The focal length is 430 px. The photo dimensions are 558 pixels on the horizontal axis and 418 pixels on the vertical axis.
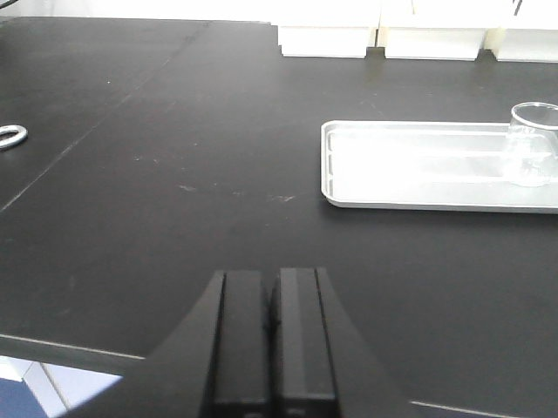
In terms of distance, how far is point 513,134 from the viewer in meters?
0.40

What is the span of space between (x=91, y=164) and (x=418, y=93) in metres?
0.43

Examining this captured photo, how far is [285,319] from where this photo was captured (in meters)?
0.09

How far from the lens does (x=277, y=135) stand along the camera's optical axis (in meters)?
0.51

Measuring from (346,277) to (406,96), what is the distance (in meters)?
0.35

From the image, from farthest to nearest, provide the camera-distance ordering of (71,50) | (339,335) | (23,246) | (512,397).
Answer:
1. (71,50)
2. (23,246)
3. (512,397)
4. (339,335)

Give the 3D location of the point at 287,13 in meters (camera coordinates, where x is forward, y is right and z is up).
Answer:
(0.708, 0.030, 0.289)

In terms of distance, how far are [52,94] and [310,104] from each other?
0.38 metres

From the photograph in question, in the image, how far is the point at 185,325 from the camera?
0.299 ft

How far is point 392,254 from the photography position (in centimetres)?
34.1

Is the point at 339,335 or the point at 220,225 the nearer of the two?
the point at 339,335

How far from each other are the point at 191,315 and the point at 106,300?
24.7 centimetres

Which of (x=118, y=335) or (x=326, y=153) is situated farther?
(x=326, y=153)

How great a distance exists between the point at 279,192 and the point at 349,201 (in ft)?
0.23

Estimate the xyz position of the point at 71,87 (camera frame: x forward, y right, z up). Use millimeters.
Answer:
(658, -300, 156)

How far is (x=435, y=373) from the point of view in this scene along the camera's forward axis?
260mm

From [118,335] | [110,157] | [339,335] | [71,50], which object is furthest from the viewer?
[71,50]

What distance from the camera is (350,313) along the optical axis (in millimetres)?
298

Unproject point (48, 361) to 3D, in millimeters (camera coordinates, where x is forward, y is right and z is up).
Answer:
(301, -153, -119)

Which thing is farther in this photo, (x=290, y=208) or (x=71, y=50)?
(x=71, y=50)

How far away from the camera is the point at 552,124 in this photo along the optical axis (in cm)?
38.8

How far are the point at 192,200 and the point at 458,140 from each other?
296 mm

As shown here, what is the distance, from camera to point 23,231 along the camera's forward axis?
0.38 m
